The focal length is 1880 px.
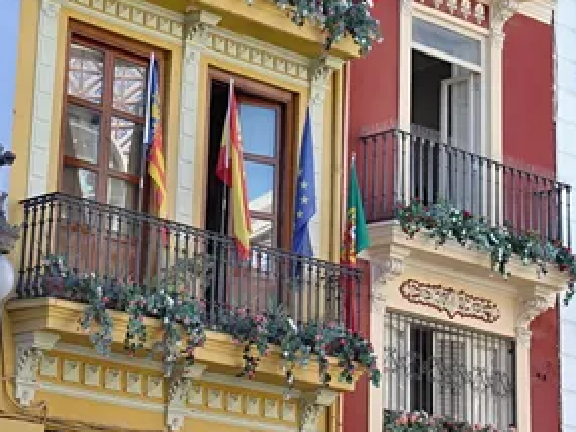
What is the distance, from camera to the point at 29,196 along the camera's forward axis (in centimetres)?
1590

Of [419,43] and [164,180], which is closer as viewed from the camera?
[164,180]

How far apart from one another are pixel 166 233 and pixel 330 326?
1.80 m

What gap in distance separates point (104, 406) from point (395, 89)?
5.18 meters

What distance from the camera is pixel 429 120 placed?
2036 cm

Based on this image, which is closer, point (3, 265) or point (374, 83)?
point (3, 265)

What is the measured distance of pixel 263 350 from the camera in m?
16.5

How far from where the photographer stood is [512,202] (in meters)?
19.9

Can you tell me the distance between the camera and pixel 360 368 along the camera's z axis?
56.6ft

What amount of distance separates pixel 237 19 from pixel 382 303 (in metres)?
3.21

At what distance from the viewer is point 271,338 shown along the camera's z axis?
16.6 meters

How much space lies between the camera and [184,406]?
16.6 m

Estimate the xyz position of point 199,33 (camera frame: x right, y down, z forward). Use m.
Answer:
(-0.83, -1.70, 17.45)

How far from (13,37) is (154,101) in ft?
4.97

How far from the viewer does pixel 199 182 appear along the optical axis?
17241 mm

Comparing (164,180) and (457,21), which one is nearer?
(164,180)

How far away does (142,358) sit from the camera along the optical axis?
16191mm

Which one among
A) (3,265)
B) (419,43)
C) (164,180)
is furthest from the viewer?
(419,43)

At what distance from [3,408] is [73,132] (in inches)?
107

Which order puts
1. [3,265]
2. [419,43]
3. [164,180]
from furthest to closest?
[419,43]
[164,180]
[3,265]

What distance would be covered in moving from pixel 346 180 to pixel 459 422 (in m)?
2.68

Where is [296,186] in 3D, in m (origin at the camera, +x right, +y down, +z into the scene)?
(0.08, -0.28, 17.89)

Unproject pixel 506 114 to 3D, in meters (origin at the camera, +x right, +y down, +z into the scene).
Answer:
(2.37, -1.11, 20.42)
